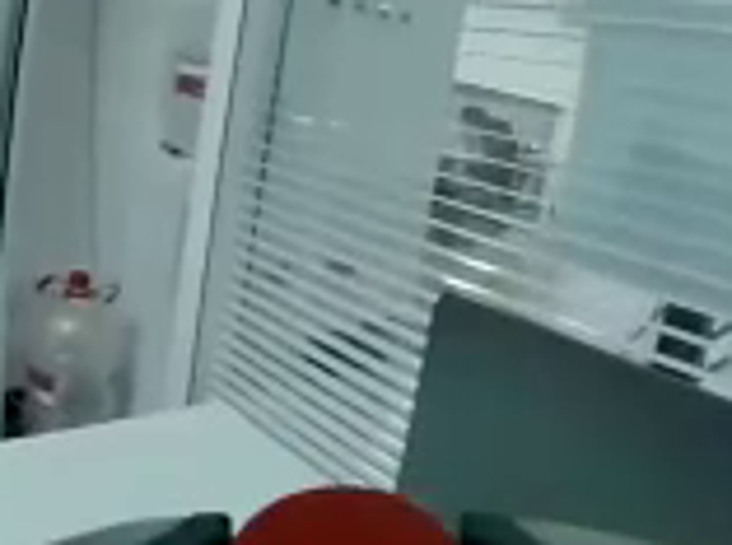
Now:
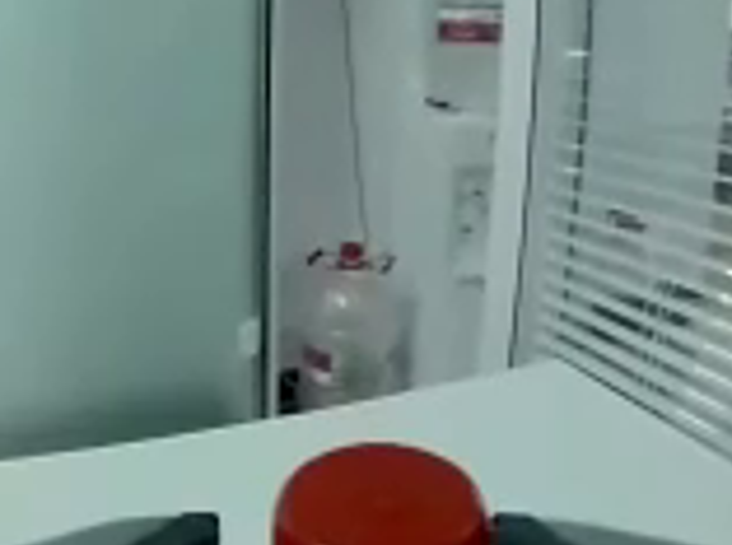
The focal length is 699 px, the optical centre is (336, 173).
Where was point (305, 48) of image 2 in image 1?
[51, 86]
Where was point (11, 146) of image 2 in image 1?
out of view
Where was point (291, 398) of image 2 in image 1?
[16, 418]
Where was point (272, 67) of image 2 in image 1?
[16, 107]
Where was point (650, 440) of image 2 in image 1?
[271, 465]
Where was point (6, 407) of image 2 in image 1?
out of view
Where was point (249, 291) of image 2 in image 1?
out of view
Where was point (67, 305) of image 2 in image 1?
out of view
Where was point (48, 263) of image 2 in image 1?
out of view
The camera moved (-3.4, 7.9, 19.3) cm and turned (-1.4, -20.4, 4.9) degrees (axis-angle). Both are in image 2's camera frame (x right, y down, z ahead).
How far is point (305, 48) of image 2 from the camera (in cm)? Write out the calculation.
Match in image 1: (51, 86)
Lens distortion: too large to triangulate
Depth by eye ≈ 181.8 cm
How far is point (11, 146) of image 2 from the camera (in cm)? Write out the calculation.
Match in image 1: out of view, so can't triangulate
Depth by eye ≈ 127.7 cm
